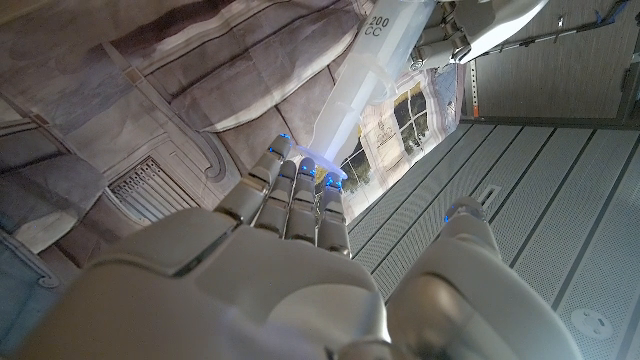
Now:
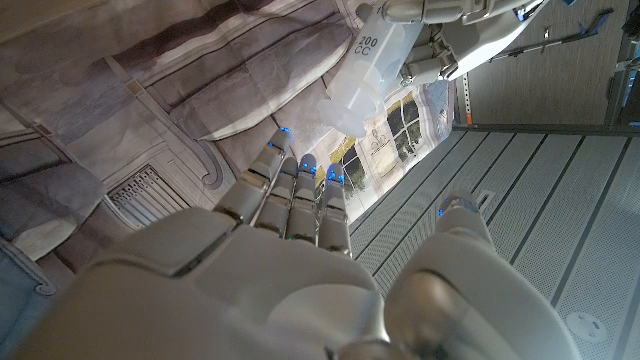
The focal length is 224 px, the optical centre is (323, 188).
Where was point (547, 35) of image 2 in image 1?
[561, 24]
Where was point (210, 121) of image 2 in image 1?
[212, 112]
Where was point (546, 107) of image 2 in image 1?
[556, 100]
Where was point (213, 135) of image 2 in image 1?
[216, 126]
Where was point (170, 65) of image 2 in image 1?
[170, 52]
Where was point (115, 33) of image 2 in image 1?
[112, 17]
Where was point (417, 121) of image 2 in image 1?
[424, 113]
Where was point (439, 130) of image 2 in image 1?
[447, 123]
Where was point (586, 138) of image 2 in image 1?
[597, 132]
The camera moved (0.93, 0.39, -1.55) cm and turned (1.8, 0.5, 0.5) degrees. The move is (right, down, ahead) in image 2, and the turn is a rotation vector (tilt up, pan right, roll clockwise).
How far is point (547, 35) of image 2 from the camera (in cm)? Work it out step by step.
Match in image 1: (561, 24)
Lens distortion: small, but non-square pixels can throw off triangulation
Estimated depth ~ 145.1 cm
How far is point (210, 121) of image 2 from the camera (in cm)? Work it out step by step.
Match in image 1: (212, 112)
Lens distortion: small
Corrected for the turn = (212, 112) rotated by (-1.8, -0.5, -0.5) degrees = (210, 120)
Shift in y = 120 - 121 = -1 px, too small to triangulate
Estimated depth ~ 50.8 cm
